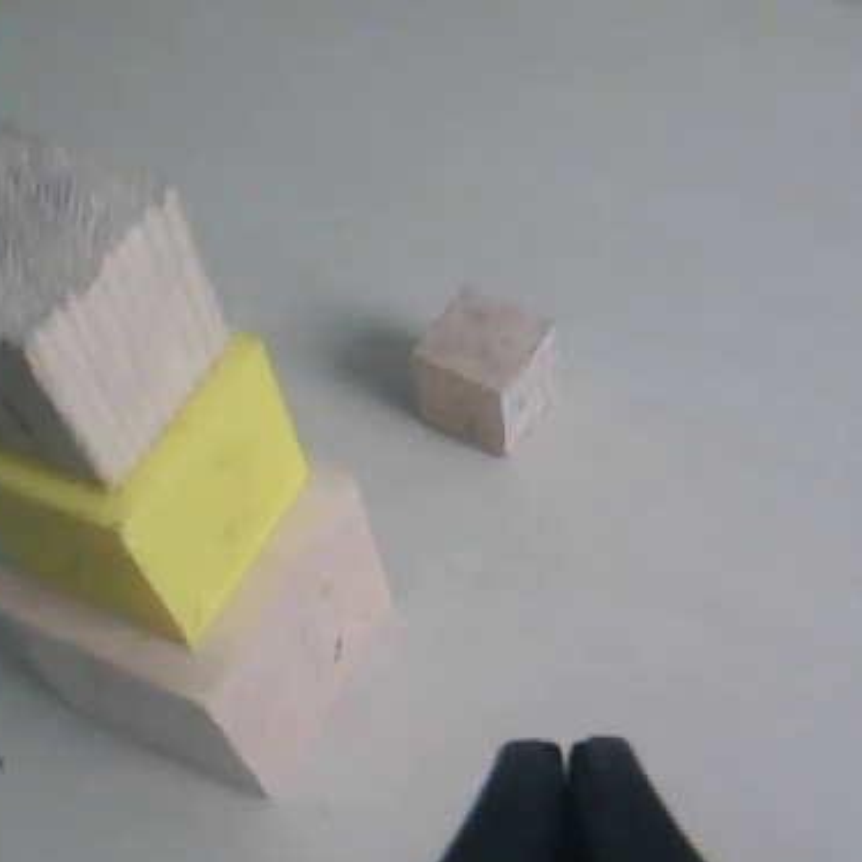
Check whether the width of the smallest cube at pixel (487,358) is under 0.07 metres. Yes.
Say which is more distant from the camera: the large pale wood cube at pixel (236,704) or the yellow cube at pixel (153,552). The large pale wood cube.
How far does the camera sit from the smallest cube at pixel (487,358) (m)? 0.413 metres.
